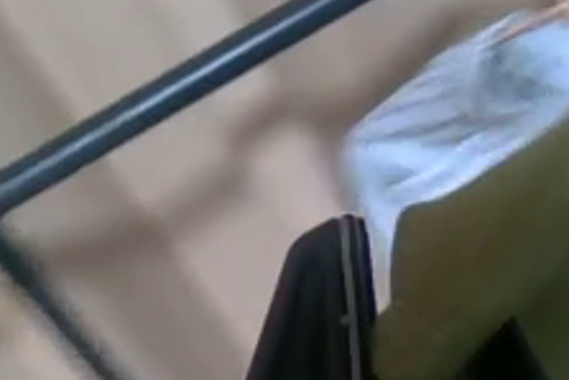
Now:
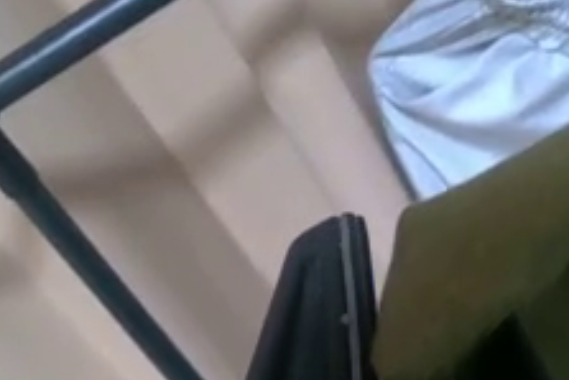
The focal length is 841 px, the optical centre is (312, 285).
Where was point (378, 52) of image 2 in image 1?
[355, 137]
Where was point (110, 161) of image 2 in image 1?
[96, 231]
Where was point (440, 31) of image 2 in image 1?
[416, 125]
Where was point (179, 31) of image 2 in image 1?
hidden
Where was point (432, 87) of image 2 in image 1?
[406, 175]
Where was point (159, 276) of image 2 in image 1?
[139, 339]
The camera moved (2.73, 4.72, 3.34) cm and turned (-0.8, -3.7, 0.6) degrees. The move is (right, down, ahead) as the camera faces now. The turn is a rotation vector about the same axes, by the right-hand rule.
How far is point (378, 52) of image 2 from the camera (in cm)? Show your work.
Same point in image 1: (355, 137)
Lens distortion: small
Without the rotation = (355, 137) rotated by (0.8, 3.7, -0.6) degrees = (408, 123)
Shift in y = 123 - 52 = 71 px
Pixels from centre = 123 - 285 = -162 px
Depth = (focal length * move down - pixels from centre * move ahead) / shift = (841 * 4.72 - (-162) * 3.34) / 71 = (3969.52 - (-541.08)) / 71 = 4510.6 / 71 = 63.5 cm
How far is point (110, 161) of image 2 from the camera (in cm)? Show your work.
Same point in image 1: (96, 231)
Lens distortion: small
Without the rotation = (96, 231) rotated by (0.8, 3.7, -0.6) degrees = (152, 222)
Shift in y = 222 - 161 = 61 px
Pixels from centre = 222 - 285 = -63 px
Depth = (focal length * move down - pixels from centre * move ahead) / shift = (841 * 4.72 - (-63) * 3.34) / 61 = (3969.52 - (-210.42)) / 61 = 4179.94 / 61 = 68.5 cm
